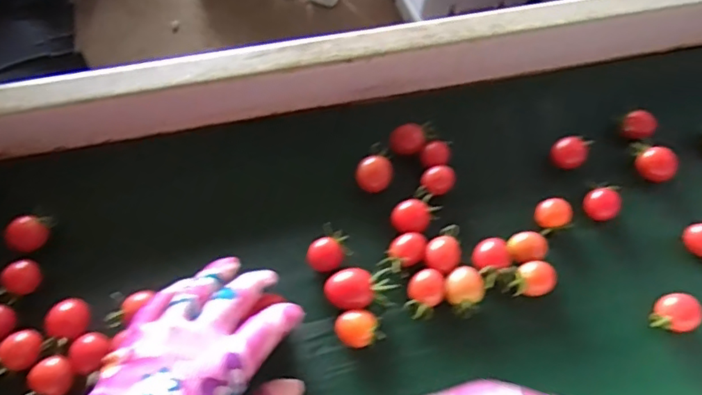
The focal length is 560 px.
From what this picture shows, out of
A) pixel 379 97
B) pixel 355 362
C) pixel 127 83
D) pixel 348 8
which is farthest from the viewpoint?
pixel 348 8

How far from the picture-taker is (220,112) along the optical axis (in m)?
0.47

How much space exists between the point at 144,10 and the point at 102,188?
85.9cm

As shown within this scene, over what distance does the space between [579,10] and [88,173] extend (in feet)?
1.59

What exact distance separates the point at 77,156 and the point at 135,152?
6.3 centimetres

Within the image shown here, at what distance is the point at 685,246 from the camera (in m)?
0.43

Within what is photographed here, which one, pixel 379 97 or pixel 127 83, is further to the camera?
pixel 379 97

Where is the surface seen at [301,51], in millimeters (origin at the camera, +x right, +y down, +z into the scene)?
(-40, -119, 451)

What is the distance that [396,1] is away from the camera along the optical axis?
131.8 centimetres

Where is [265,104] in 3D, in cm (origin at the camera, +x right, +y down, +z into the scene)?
(-7.2, -7.8, 46.8)

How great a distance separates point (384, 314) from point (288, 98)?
196 mm

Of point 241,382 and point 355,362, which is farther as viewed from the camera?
point 355,362

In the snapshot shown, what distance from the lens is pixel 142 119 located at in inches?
17.50

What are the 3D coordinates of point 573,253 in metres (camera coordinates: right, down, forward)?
(0.171, 0.043, 0.427)

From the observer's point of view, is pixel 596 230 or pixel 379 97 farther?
pixel 379 97

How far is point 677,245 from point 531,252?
123mm

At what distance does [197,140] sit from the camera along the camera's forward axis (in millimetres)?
647

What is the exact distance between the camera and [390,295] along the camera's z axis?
0.40m

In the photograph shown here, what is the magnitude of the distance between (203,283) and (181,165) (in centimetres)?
31.7

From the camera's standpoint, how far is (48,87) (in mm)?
411

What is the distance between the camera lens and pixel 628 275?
424 mm

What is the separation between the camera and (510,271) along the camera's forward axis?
402mm

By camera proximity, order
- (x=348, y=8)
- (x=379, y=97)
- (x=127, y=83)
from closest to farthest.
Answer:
(x=127, y=83) → (x=379, y=97) → (x=348, y=8)
